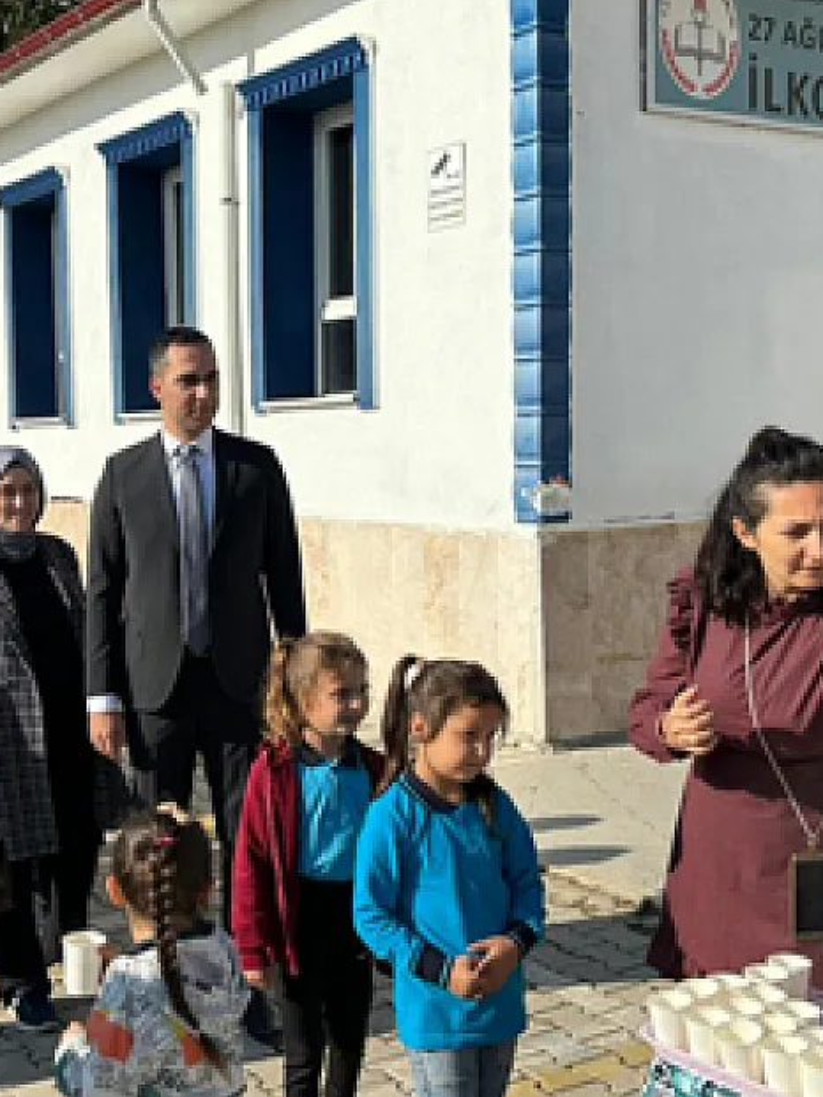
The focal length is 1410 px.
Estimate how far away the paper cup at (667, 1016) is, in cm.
234.0
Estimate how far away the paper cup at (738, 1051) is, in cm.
221.9
